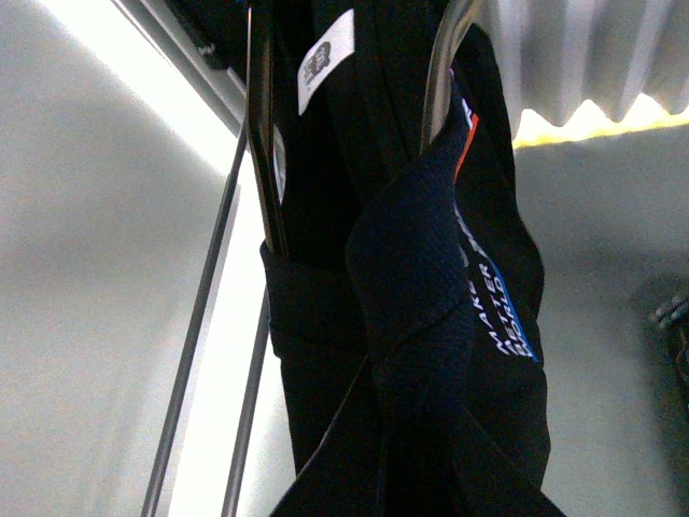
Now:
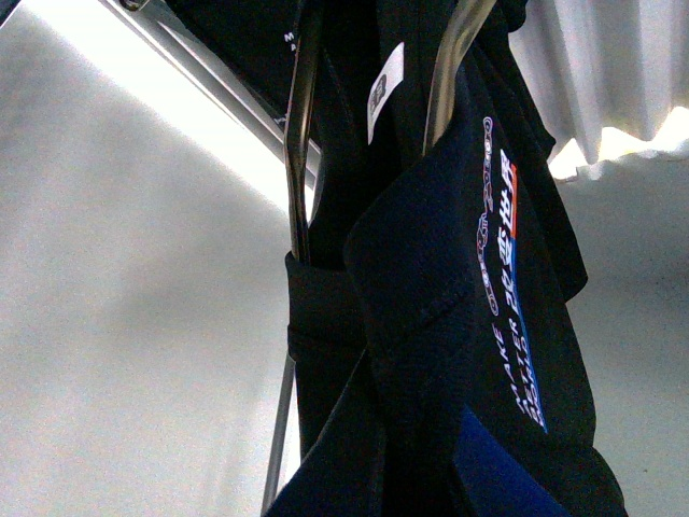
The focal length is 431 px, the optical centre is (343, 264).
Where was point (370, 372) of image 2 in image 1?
on the gripper
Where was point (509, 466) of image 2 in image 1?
on the gripper
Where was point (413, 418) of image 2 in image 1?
on the gripper
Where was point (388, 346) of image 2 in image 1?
on the gripper
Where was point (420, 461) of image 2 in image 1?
on the gripper
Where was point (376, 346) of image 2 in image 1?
on the gripper
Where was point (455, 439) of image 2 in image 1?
on the gripper
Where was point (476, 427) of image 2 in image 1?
on the gripper
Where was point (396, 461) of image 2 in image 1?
on the gripper
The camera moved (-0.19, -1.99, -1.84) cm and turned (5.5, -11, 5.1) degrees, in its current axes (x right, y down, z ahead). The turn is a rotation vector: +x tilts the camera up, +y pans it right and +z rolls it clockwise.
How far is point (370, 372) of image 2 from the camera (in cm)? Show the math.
Match in image 1: it moves with the camera, so can't triangulate
Estimated depth ≈ 7.3 cm
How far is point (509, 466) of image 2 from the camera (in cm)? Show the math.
Match in image 1: it moves with the camera, so can't triangulate
Estimated depth ≈ 6.1 cm
